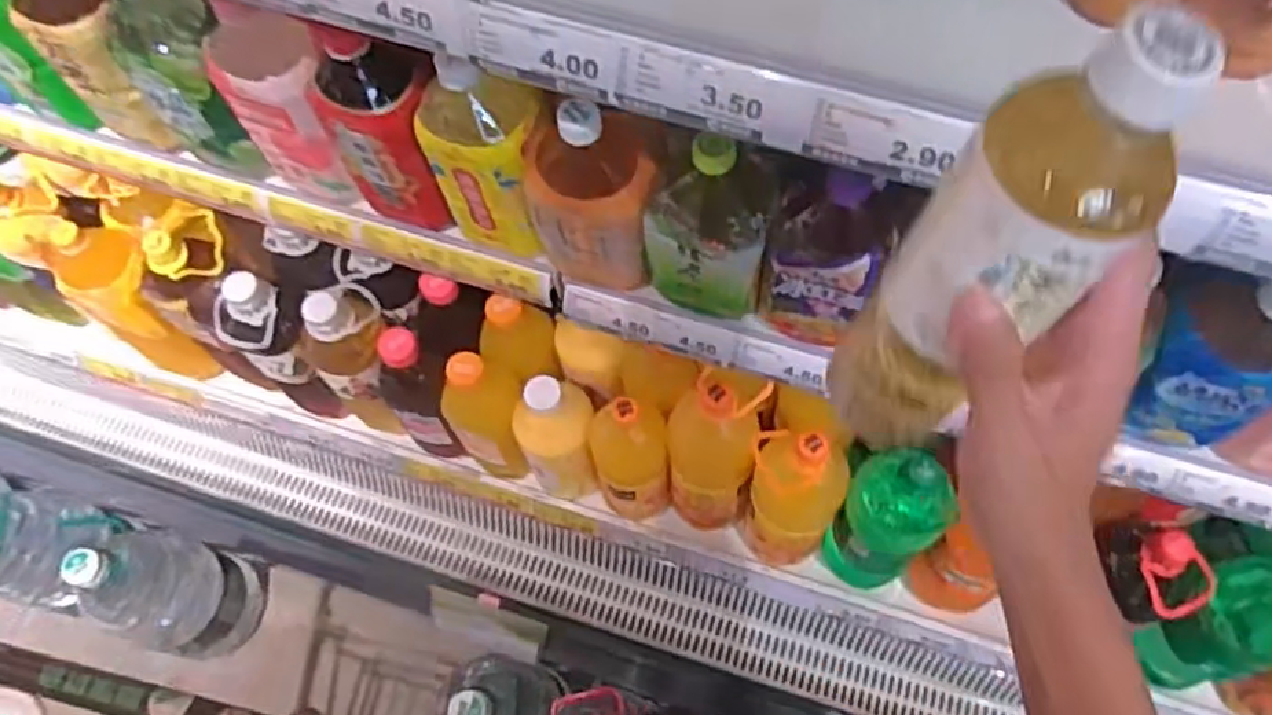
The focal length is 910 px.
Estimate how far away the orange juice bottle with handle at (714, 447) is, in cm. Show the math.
Endpoints: (732, 370), (688, 524)
True size: about 17.5 cm
Apparent size = sqrt((732 - 688)^2 + (524 - 370)^2) = 160 px
Depth = focal length * true size / apparent size = 910 * 17.5 / 160 = 99.5 cm
